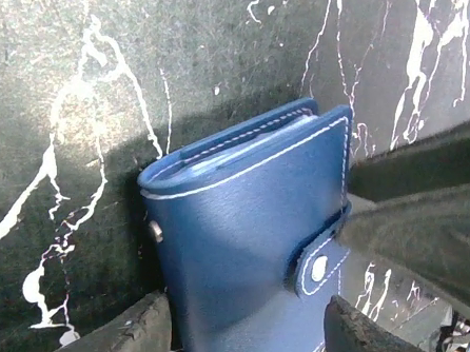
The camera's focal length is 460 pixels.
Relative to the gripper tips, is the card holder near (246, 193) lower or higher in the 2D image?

higher

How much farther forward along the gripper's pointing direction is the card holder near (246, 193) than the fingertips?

10 mm

